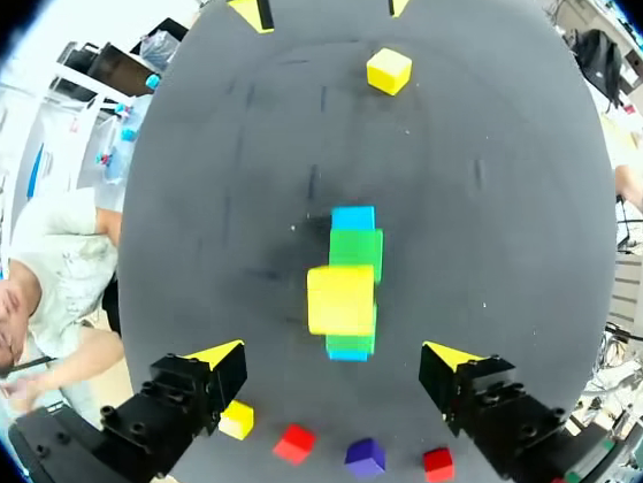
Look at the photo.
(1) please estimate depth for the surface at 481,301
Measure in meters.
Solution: About 0.168 m.
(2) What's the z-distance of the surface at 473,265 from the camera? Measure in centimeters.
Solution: Its depth is about 17.2 cm.
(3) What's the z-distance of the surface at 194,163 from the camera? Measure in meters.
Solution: Roughly 0.239 m.
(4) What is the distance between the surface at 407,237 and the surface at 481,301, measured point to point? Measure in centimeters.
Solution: It comes to 8.7 cm.
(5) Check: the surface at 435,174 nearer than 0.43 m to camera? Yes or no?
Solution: Yes
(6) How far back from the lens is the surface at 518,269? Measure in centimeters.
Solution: It's about 16.0 cm away.
